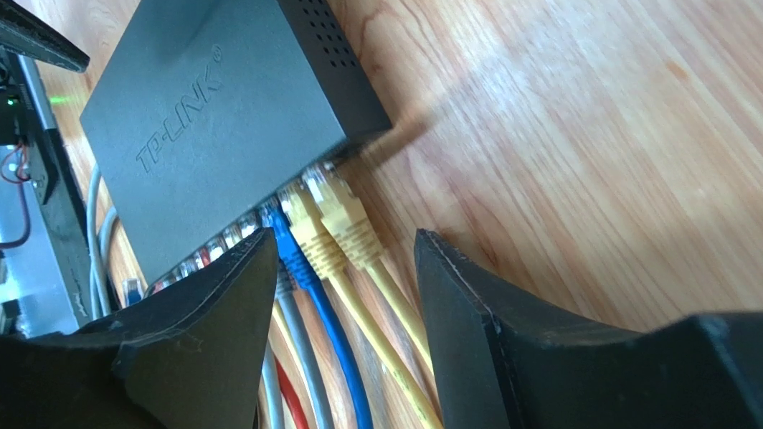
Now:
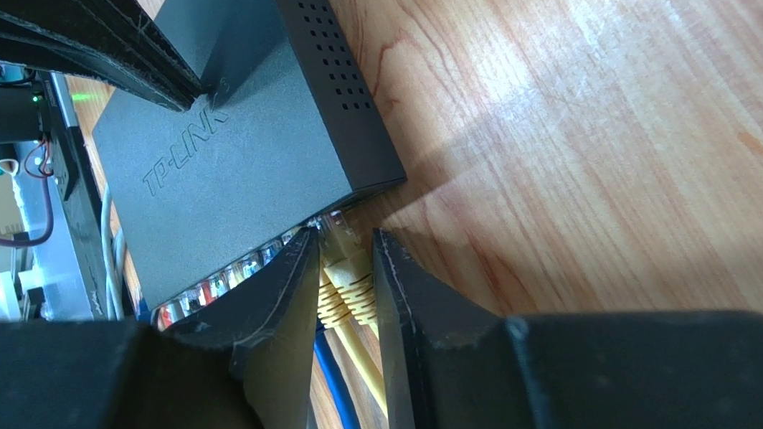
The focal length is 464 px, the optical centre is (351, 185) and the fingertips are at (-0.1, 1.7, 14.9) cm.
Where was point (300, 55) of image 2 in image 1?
[289, 17]
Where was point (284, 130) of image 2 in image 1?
[277, 89]
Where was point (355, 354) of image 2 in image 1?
[351, 302]
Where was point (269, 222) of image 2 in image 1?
[267, 178]
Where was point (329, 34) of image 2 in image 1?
[314, 0]
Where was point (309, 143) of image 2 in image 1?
[302, 98]
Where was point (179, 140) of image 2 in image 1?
[172, 113]
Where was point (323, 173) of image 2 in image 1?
[318, 123]
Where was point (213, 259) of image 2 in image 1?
[211, 224]
